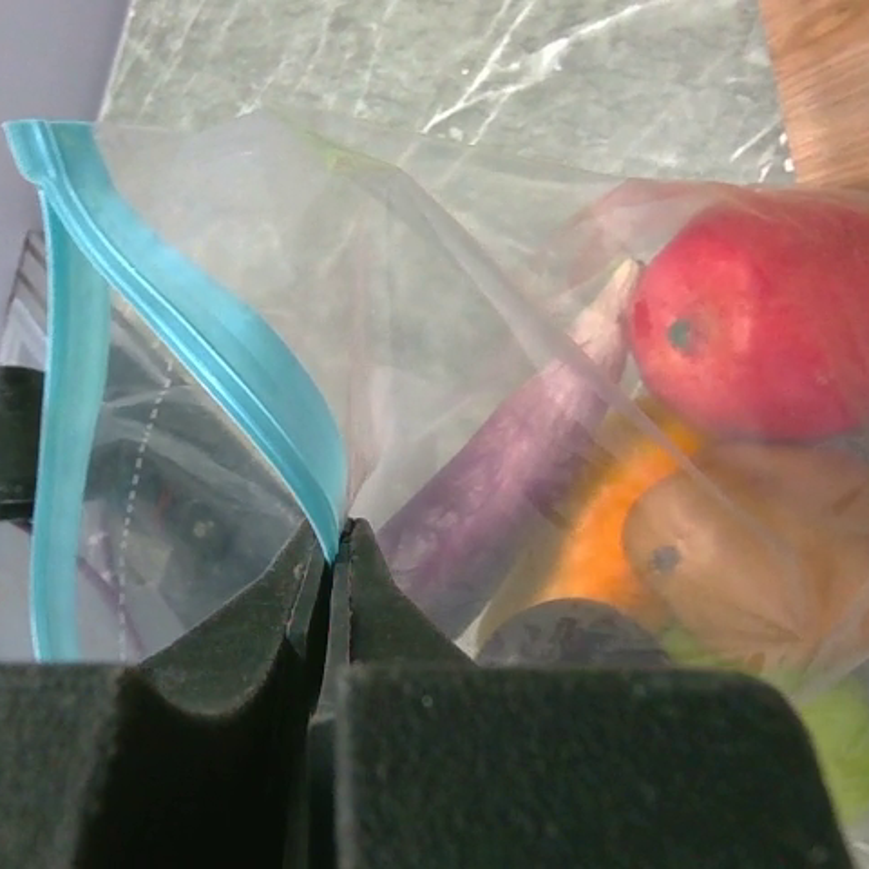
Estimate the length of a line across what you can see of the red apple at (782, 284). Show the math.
Real size ≈ 7.3 cm
Endpoints: (776, 439), (787, 193)
Apparent size = √((787 - 776)² + (439 - 193)²) = 246 px
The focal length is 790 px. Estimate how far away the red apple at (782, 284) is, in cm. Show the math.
Distance = focal length × real size / apparent size = 790 × 7.3 / 246 = 23.4 cm
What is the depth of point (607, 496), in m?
0.234
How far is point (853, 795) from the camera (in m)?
0.250
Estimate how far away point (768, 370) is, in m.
0.219
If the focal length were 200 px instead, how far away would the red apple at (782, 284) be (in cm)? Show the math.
Distance = focal length × real size / apparent size = 200 × 7.3 / 246 = 5.9 cm
